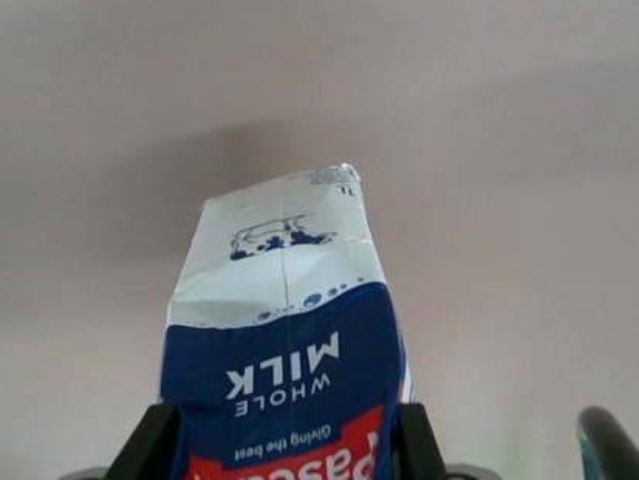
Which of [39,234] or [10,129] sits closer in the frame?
[10,129]

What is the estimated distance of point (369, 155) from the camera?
0.45 meters

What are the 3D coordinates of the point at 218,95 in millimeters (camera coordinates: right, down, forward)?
(-72, -105, 428)

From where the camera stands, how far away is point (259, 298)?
157 millimetres

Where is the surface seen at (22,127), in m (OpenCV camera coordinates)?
(-0.224, -0.085, 0.448)

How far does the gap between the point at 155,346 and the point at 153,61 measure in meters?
0.26

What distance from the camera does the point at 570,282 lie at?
1.635 ft

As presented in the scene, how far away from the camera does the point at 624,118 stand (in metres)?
0.42

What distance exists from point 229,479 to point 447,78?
13.73 inches

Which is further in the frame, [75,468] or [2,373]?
[75,468]

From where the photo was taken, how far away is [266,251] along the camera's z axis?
17.1 centimetres

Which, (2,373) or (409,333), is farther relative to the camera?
(2,373)

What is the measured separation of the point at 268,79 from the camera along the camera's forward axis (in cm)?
42.0

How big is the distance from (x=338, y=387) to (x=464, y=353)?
435 mm

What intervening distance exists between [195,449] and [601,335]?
0.48 metres

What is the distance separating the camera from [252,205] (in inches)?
7.85

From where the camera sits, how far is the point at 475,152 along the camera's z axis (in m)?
0.44

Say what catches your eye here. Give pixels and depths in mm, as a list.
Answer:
- carton (282, 330): 147 mm
